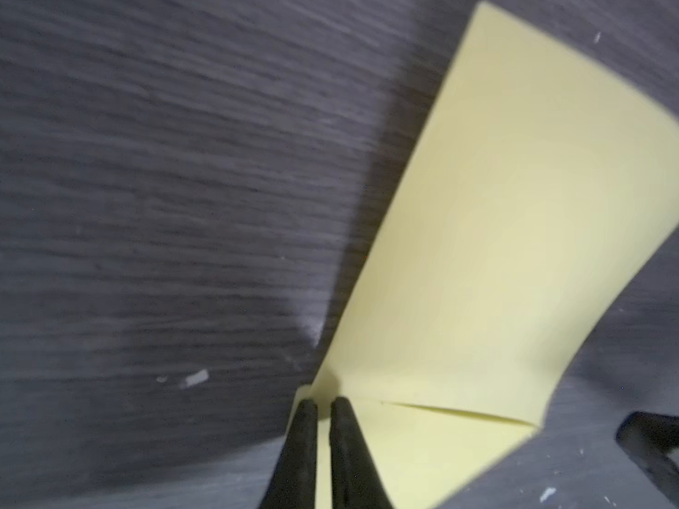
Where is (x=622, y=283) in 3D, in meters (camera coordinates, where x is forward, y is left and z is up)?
(0.135, -0.115, -0.011)

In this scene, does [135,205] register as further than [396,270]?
No

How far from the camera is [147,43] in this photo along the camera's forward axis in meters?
0.058

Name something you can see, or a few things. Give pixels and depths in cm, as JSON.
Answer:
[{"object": "sheet", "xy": [514, 241], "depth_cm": 10.2}]

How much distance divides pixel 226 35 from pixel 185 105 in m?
0.016

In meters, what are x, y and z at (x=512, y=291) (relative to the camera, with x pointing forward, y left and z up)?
(0.110, -0.058, -0.012)

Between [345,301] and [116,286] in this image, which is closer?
[116,286]

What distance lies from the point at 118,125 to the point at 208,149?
18mm

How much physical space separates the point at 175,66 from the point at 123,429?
8.3cm

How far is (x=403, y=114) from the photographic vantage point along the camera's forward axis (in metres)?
0.081

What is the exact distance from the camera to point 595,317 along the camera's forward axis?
0.445 feet

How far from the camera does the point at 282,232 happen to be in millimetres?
79

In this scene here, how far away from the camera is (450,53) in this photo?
3.14 inches

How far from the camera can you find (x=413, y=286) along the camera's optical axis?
99 millimetres

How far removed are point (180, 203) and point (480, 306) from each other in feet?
0.318

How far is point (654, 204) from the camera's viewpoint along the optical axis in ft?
0.407

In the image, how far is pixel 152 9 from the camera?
5.7 cm
